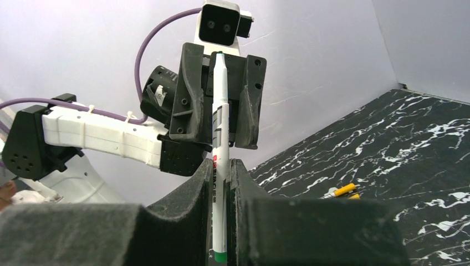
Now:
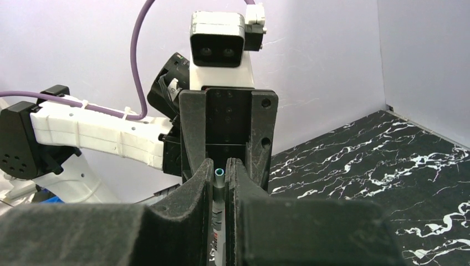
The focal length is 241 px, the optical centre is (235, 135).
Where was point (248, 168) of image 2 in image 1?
moved
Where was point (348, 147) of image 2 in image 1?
[359, 130]
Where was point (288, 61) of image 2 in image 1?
[283, 53]
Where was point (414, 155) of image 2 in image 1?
[432, 126]
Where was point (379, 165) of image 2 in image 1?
[393, 142]
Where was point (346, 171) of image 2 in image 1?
[357, 154]
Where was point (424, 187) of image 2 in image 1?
[446, 155]
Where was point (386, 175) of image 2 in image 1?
[401, 151]
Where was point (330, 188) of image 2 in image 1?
[341, 172]
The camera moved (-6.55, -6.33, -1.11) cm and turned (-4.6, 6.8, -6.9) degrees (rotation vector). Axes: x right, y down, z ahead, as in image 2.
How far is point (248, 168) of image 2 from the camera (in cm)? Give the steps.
Match in image 1: it moved, so can't triangulate
Depth ≈ 19.3 cm
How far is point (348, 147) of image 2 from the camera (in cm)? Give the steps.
Match in image 1: (359, 130)
Lens distortion: small
Corrected for the turn = (359, 130) rotated by (4.6, -6.8, 6.9) degrees = (326, 124)
Parallax in y = 124 - 147 = -23 px
Pixels from centre = 124 - 135 = -11 px
Depth = (focal length · move down - pixels from centre · move ahead) / parallax = (241 · (-6.33) - (-11) · (-1.11)) / (-23) = (-1525.53 - 12.21) / (-23) = -1537.74 / (-23) = 66.9 cm
